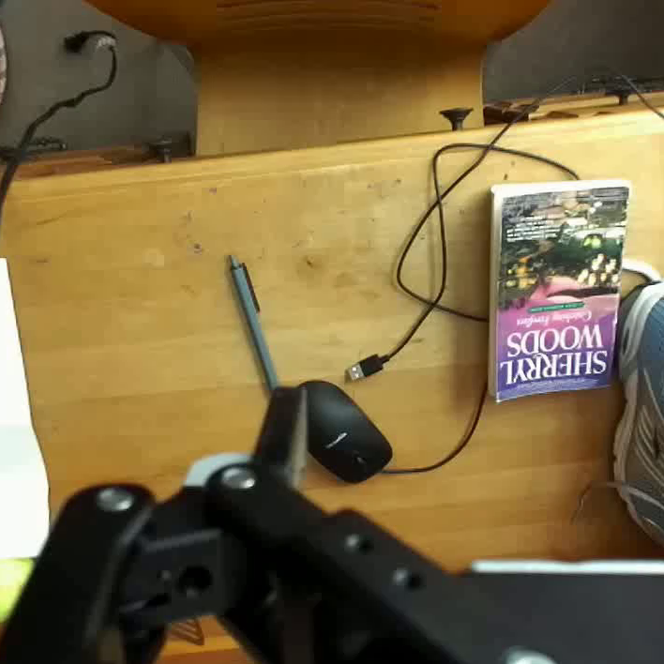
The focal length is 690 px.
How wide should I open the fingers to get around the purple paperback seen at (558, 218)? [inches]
4.1

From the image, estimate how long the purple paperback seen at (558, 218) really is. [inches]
6.7

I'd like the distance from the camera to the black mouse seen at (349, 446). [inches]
23.1

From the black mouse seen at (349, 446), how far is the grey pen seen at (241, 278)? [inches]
6.6

